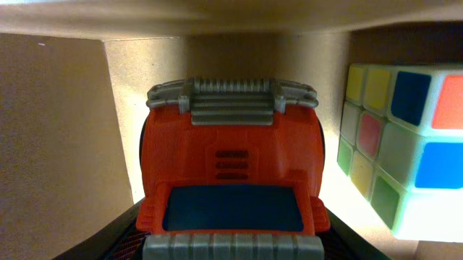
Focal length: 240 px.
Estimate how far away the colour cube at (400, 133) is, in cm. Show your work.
Physical size ~ 5.7 cm
Edge pixels: (400, 66), (400, 237)
Size in the image = 237 - 66 = 171 px
Depth = focal length * physical size / size in the image = 240 * 5.7 / 171 = 8.0 cm
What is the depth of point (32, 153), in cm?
8.2
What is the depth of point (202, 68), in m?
0.12
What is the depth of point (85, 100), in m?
0.11
